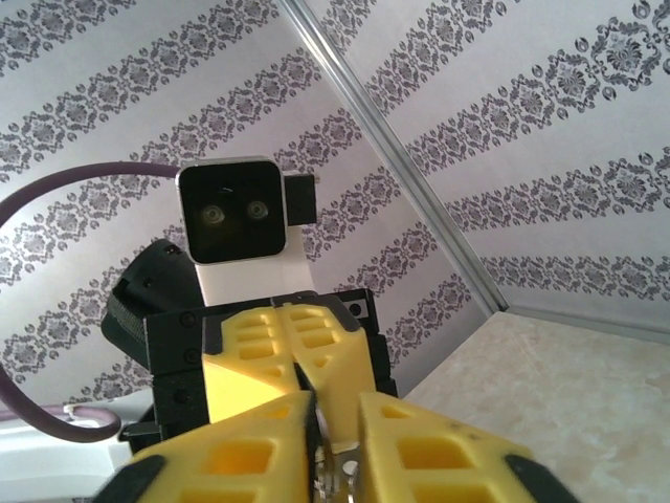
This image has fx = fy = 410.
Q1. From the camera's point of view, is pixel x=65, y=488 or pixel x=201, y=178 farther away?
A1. Looks like pixel x=65, y=488.

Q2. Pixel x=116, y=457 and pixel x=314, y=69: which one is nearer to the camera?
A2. Pixel x=116, y=457 is closer to the camera.

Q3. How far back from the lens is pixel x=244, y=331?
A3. Depth: 136 mm.

